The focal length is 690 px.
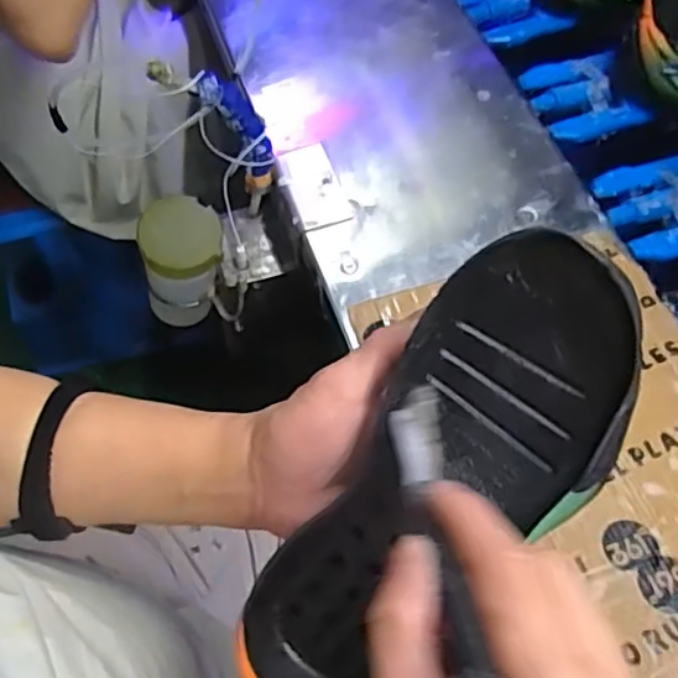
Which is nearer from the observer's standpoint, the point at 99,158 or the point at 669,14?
the point at 669,14

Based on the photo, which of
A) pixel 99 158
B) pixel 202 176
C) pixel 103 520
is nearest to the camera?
pixel 103 520

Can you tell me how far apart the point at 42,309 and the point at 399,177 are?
2.388 feet

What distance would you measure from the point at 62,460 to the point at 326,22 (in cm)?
53.2

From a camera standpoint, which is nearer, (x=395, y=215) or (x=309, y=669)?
(x=309, y=669)

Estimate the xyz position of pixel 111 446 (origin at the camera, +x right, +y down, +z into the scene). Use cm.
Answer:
(-12.6, 5.9, 35.9)

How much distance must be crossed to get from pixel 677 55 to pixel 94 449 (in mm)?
619

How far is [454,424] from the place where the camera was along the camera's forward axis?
332mm

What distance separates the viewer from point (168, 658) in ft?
1.271

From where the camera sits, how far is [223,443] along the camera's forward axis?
36.0cm

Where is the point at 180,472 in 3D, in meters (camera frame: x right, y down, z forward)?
(-0.088, 0.071, 0.360)

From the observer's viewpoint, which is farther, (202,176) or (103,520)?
(202,176)

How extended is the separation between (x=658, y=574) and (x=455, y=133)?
395 millimetres

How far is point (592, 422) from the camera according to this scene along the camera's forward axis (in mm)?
311

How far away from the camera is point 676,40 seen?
680 millimetres

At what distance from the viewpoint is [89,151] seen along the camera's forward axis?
79.5 centimetres

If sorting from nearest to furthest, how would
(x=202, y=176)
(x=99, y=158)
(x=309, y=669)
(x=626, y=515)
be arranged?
(x=309, y=669)
(x=626, y=515)
(x=99, y=158)
(x=202, y=176)

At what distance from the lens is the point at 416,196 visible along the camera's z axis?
625mm

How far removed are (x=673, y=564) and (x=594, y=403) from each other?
0.239m

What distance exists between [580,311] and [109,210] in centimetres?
70.2

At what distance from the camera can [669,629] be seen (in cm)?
47.3

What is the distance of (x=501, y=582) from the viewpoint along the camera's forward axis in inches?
8.95

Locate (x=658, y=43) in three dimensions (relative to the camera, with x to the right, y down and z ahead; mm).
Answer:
(277, -267, 690)
